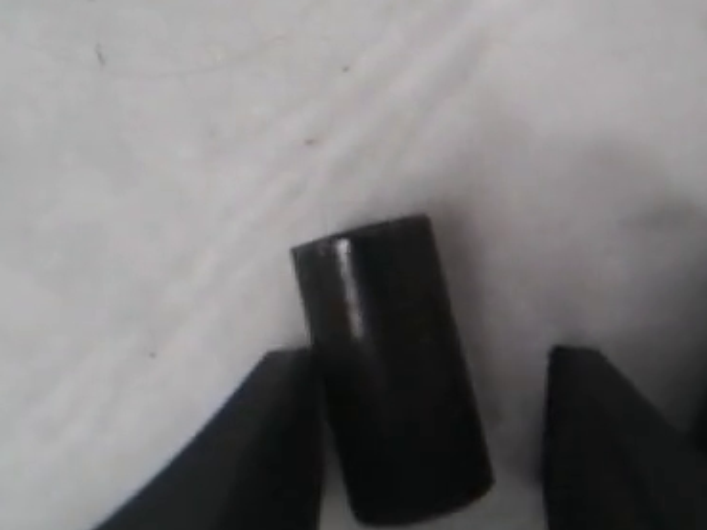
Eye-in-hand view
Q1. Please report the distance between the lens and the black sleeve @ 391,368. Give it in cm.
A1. Around 10.9 cm.

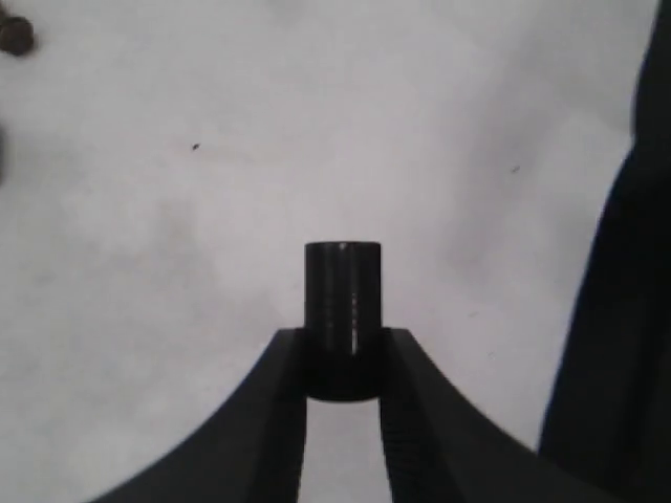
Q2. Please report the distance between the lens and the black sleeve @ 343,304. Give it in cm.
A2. Around 11.3 cm.

